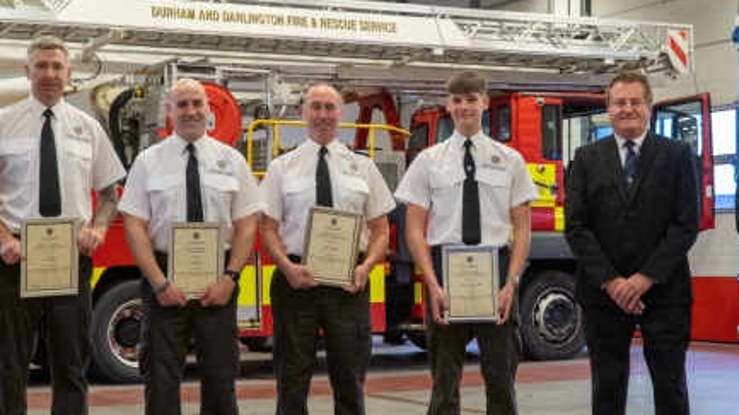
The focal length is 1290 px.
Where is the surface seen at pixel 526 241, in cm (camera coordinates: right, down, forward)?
(75, 16, 617)

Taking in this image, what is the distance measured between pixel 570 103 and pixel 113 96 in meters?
4.68

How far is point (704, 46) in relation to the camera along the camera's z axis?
20.0 metres

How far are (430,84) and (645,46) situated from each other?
115 inches

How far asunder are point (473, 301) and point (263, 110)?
7.37 meters

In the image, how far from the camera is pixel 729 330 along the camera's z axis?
1693cm

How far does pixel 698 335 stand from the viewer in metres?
17.4

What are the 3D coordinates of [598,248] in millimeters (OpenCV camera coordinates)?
(1028, 185, 5848)

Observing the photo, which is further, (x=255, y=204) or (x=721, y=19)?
(x=721, y=19)

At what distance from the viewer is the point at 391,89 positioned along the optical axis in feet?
46.8

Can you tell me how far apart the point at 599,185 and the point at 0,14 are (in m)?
7.42

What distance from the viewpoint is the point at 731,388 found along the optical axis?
38.2 ft

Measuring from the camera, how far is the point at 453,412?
238 inches

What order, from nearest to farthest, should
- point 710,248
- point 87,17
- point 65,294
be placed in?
point 65,294 < point 87,17 < point 710,248

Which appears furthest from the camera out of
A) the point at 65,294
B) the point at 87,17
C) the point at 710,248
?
the point at 710,248

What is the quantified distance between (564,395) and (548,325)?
3.05 metres

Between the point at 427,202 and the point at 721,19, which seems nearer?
the point at 427,202

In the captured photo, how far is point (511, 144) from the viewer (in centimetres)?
1314

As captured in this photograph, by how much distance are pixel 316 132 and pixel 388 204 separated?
520 mm

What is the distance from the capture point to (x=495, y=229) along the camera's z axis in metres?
6.18

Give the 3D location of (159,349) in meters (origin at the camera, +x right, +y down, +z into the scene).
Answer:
(-0.96, 0.65, 5.89)

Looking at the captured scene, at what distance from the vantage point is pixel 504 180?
20.3 feet

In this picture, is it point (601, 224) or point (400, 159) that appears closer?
point (601, 224)
